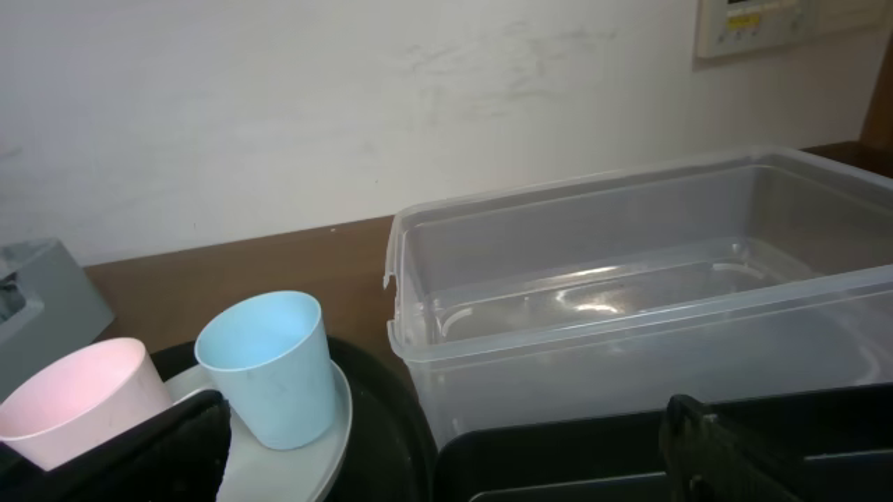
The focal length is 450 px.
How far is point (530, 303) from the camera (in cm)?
39.8
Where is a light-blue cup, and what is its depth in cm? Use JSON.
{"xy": [261, 347], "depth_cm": 31.3}
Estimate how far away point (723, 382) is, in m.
0.252
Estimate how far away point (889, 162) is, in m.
0.523
